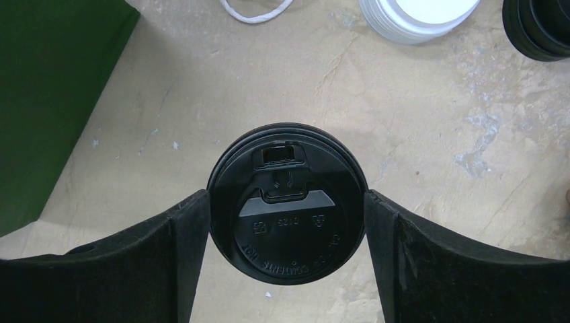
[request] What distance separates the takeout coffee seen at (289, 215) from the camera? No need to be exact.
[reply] Roughly 15 centimeters.
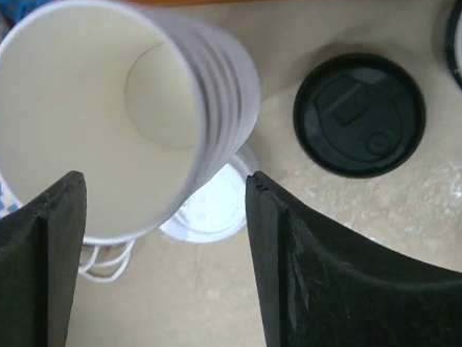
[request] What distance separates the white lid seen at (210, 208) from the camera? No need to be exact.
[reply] Roughly 35 centimeters.
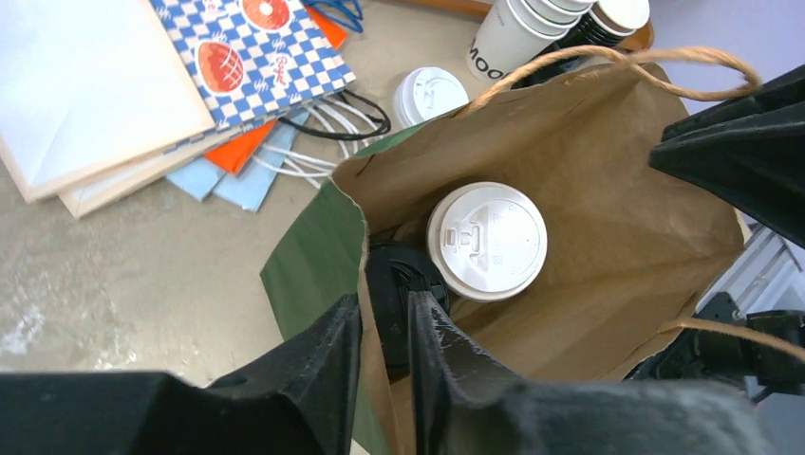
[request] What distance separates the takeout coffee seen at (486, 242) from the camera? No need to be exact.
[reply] Roughly 29 centimeters.
